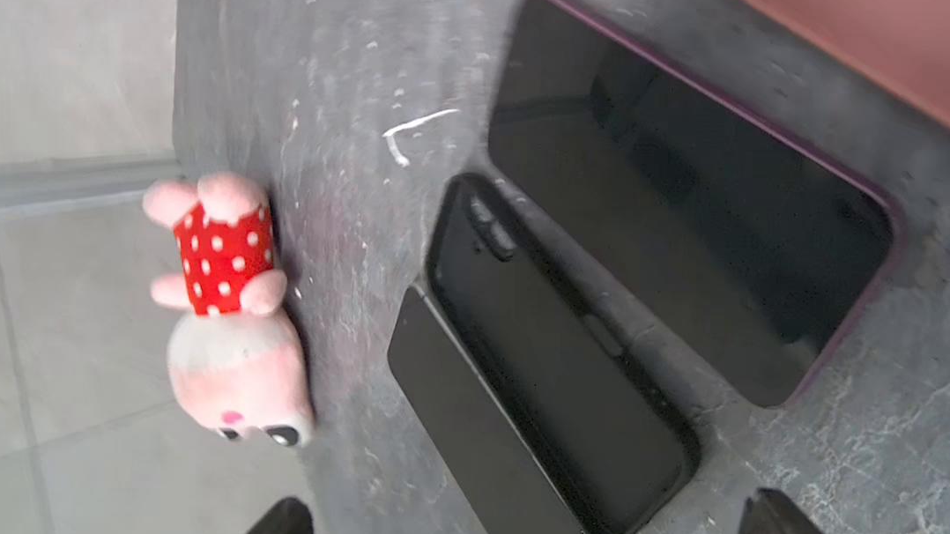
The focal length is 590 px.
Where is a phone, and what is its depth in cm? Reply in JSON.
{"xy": [747, 236], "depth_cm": 17.9}
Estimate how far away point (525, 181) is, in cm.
24.8
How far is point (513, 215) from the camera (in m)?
0.26
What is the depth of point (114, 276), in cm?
65.6
